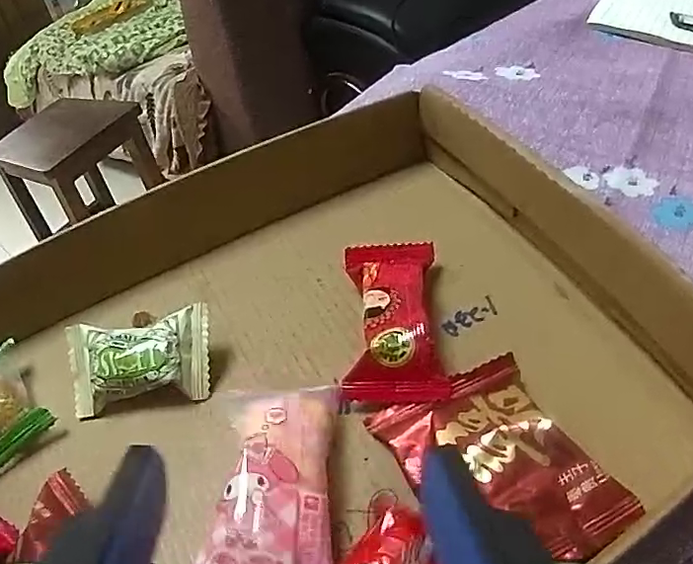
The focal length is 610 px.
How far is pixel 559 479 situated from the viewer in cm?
14.9

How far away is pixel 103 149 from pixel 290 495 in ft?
3.837

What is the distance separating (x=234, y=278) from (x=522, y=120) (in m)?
0.177

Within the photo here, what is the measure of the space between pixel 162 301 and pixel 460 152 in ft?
0.478

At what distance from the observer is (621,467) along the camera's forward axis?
0.168 m

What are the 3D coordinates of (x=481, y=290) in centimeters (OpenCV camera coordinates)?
(5.1, 0.3, 22.7)

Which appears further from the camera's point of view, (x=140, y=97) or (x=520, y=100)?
(x=140, y=97)

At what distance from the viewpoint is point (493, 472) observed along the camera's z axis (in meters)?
0.153

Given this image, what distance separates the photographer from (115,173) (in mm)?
1944

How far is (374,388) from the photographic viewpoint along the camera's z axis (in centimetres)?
18.9

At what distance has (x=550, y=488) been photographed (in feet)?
0.486

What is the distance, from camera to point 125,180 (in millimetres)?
1900

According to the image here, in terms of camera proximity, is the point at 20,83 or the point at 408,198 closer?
the point at 408,198

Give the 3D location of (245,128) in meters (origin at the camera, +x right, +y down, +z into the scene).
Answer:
(-0.232, -0.358, 1.372)

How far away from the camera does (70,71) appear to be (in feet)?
5.803

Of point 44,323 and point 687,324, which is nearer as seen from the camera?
point 687,324

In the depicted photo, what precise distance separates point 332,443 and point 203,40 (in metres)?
1.257
